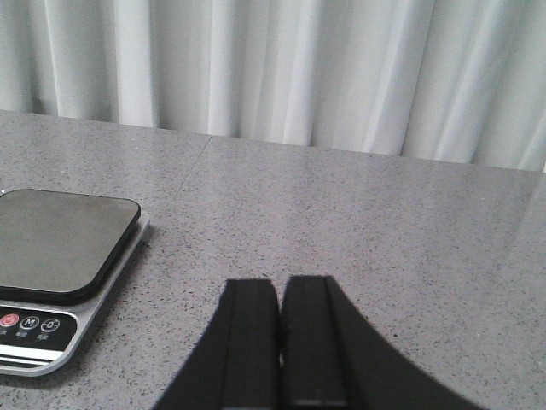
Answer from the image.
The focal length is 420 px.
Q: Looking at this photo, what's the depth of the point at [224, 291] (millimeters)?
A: around 104 millimeters
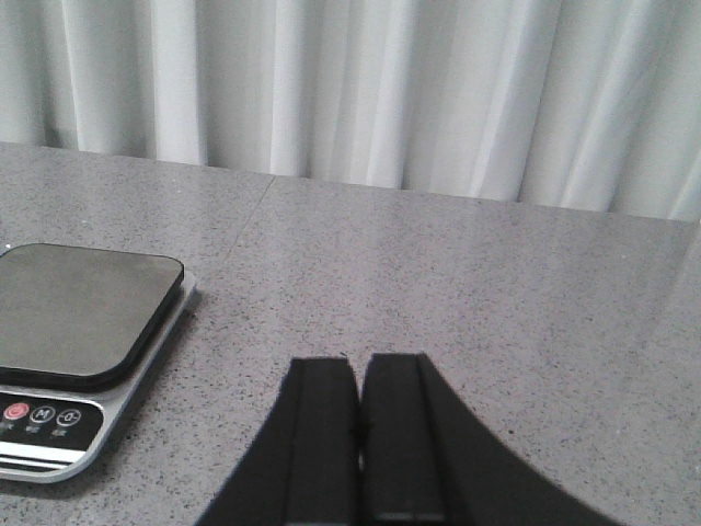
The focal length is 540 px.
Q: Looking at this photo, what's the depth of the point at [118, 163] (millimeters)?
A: around 691 millimeters
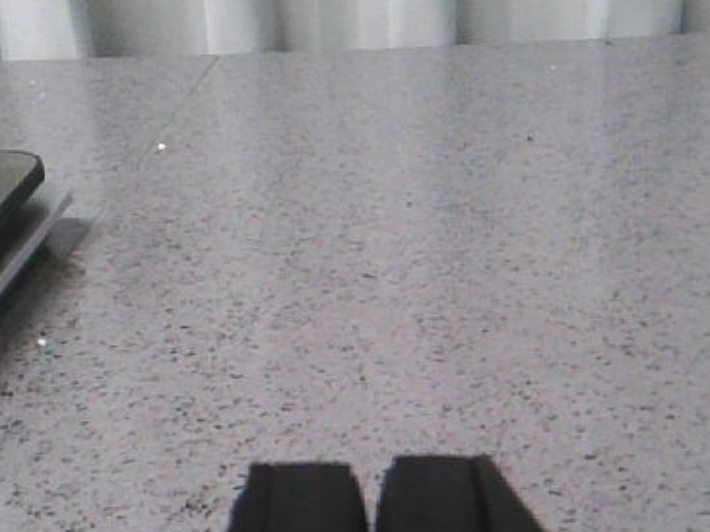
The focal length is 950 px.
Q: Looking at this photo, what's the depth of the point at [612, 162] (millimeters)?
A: around 453 millimeters
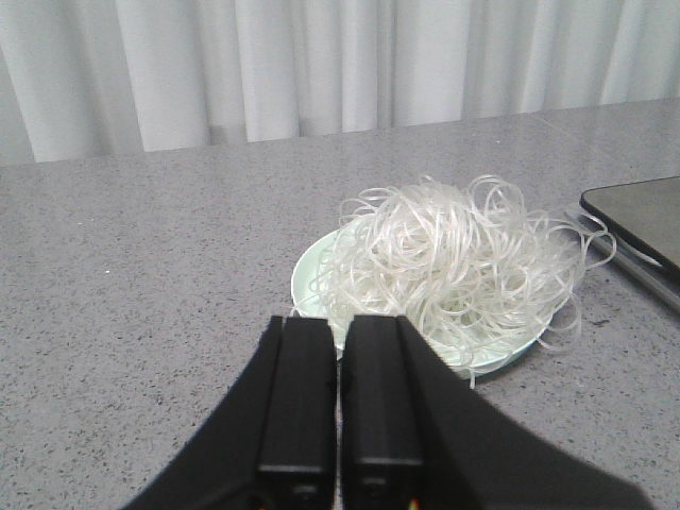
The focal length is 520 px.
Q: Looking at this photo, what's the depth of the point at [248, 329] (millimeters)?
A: around 363 millimeters
